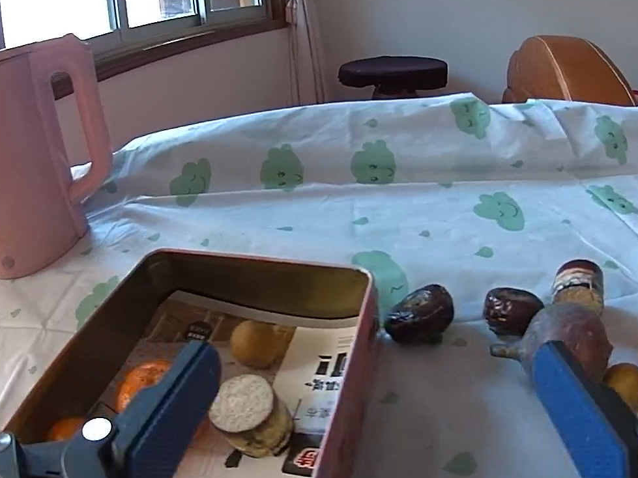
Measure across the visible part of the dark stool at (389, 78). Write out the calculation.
Actual span ≈ 58.5 cm
Edge pixels: (337, 78), (448, 78)
Span in pixels = 448 - 337 = 111 px
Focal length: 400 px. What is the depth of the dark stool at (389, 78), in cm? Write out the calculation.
Depth = focal length · actual span / span in pixels = 400 · 58.5 / 111 = 210.8 cm
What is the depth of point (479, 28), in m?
2.155
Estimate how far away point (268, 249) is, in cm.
29.7
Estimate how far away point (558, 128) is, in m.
0.408
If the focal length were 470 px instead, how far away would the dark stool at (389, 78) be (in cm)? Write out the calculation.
Depth = focal length · actual span / span in pixels = 470 · 58.5 / 111 = 247.7 cm
